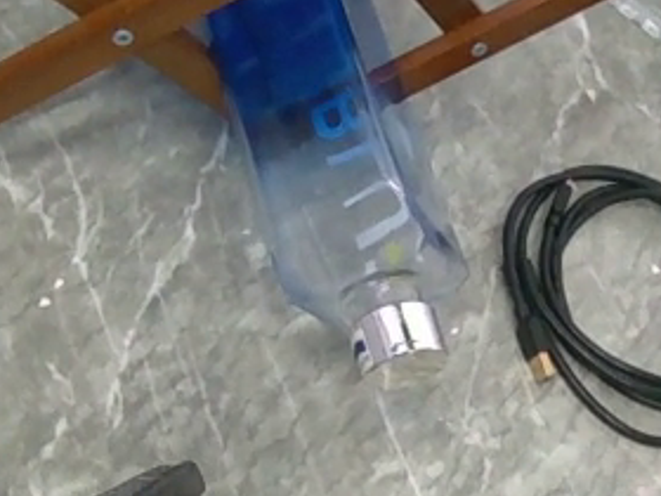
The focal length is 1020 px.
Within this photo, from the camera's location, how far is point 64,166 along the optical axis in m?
0.485

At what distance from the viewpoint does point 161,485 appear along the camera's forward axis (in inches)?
5.45

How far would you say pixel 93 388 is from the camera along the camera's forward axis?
431 millimetres

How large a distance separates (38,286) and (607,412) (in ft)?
0.854

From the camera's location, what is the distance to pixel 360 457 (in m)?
0.441

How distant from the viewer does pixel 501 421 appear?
1.540 ft

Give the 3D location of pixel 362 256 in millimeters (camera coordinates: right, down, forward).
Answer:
(13, 3, 390)

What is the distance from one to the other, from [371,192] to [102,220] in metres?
0.141

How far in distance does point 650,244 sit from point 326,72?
233mm

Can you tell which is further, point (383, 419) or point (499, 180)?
point (499, 180)

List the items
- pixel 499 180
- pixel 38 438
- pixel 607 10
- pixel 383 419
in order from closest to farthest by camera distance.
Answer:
pixel 38 438 < pixel 383 419 < pixel 499 180 < pixel 607 10

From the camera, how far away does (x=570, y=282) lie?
52.5cm

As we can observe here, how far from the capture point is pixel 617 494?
0.461 meters

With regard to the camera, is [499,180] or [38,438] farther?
[499,180]

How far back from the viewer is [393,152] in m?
0.400

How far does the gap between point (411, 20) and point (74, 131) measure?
204 millimetres

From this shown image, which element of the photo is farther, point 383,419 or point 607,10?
point 607,10

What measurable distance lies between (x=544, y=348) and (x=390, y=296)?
12.8 cm

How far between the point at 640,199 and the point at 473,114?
0.106m

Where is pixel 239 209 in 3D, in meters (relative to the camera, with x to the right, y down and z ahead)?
(-0.040, -0.017, 0.497)

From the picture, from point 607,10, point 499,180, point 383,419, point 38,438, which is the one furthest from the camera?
point 607,10

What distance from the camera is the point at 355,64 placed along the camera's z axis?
41.6cm

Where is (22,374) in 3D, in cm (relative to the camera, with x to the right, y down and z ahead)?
(-11.8, 5.1, 42.8)
